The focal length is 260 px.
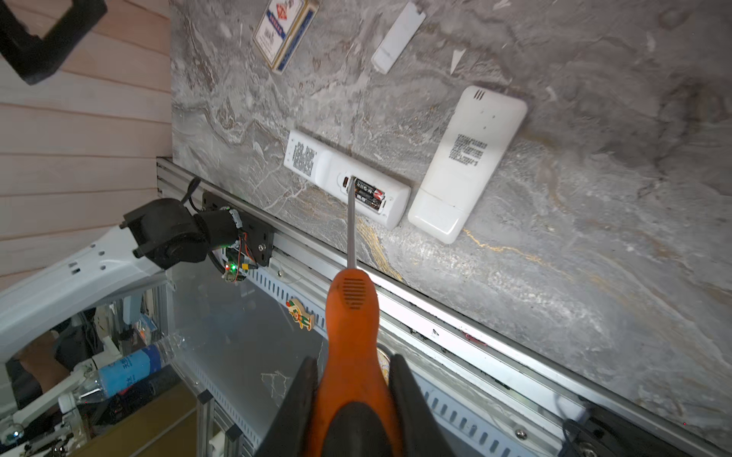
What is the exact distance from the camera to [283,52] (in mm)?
325

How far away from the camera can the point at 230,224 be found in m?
0.42

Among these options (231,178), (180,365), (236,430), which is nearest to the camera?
(231,178)

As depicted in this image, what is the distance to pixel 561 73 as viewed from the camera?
0.20 m

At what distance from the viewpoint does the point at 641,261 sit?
190 millimetres

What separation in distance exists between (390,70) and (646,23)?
0.18m

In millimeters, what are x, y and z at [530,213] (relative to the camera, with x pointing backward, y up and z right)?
(-222, 10, 158)

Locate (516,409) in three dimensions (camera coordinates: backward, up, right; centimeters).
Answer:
(-25.4, -17.3, 16.7)

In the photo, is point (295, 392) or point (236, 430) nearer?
point (295, 392)

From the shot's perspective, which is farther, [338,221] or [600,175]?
[338,221]

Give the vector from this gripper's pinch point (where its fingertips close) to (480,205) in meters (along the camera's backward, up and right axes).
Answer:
(-0.149, 0.067, 0.125)

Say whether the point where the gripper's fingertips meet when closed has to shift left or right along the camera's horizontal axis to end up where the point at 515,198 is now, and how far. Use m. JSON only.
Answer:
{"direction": "right", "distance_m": 0.149}

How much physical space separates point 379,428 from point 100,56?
722mm

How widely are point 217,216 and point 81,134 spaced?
35.7cm

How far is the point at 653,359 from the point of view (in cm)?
19.5

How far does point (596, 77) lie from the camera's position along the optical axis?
0.19m

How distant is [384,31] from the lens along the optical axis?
26.7 centimetres

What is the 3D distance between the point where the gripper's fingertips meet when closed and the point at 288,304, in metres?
0.34

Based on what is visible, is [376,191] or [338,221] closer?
[376,191]

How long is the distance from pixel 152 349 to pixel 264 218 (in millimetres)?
498

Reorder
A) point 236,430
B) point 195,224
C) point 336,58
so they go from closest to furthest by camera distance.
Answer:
1. point 336,58
2. point 195,224
3. point 236,430

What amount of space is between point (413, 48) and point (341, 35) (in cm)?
9.3

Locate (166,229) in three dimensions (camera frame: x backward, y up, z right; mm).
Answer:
(-333, -6, -238)

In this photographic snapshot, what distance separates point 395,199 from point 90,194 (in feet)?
2.16

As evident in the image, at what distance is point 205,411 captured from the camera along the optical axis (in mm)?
638

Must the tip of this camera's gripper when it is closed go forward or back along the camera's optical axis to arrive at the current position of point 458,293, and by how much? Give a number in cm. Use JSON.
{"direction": "forward", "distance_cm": 17.4}

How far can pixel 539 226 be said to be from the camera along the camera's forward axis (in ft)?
0.72
